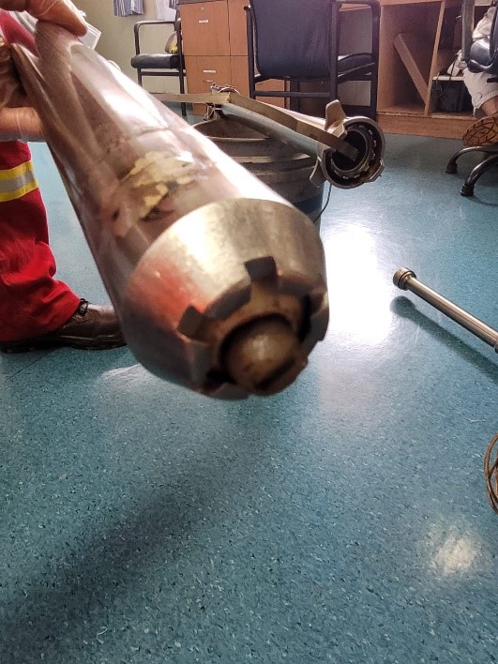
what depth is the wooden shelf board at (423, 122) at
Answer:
5.00 m.
